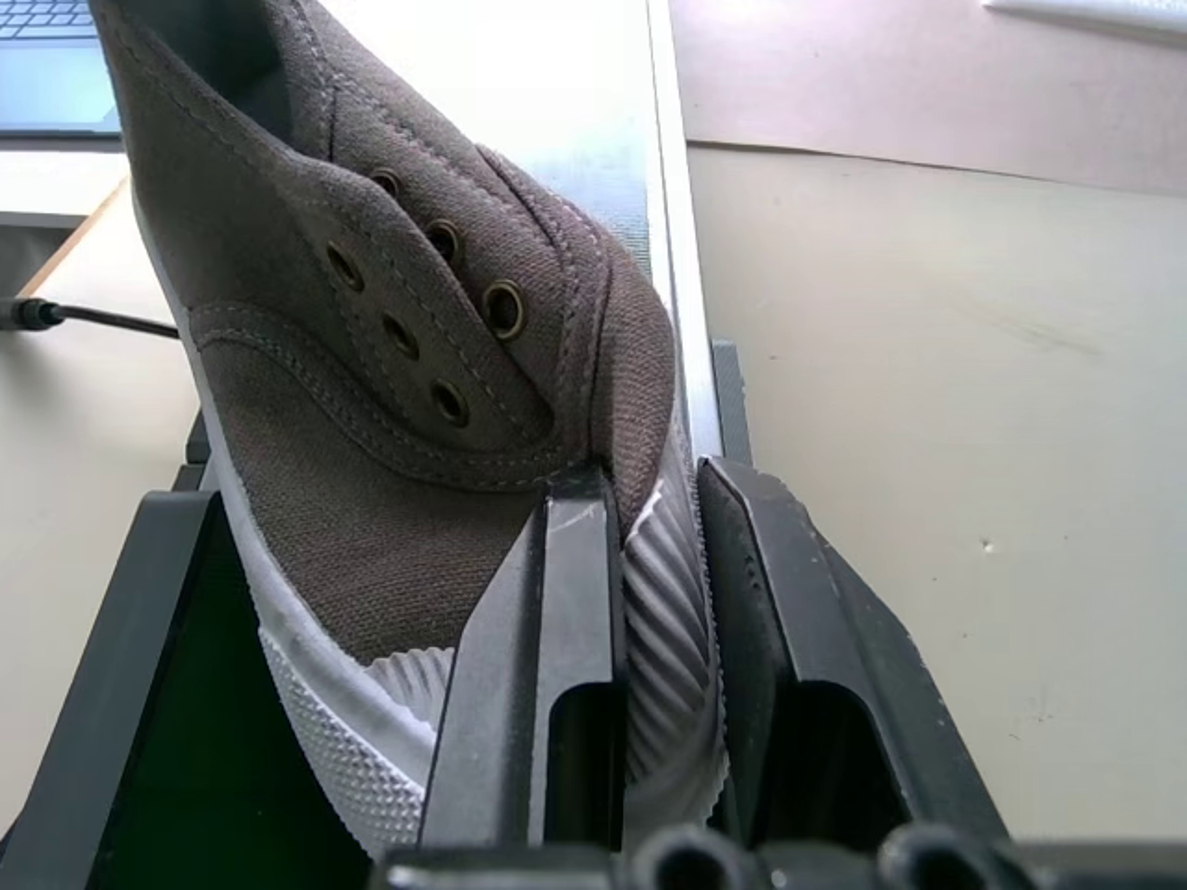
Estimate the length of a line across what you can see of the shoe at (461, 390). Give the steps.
Physical size ≈ 7.2 cm
Opposite edges: (213, 463), (671, 330)
Size in pixels = √((671 − 213)² + (463 − 330)²) = 477 px
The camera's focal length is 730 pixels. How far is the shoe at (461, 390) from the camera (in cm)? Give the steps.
Depth = focal length × physical size ÷ size in pixels = 730 × 7.2 ÷ 477 = 11.0 cm
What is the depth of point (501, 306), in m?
0.10
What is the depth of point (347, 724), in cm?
8.3
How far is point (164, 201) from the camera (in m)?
0.11
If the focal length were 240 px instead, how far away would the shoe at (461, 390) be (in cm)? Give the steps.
Depth = focal length × physical size ÷ size in pixels = 240 × 7.2 ÷ 477 = 3.6 cm
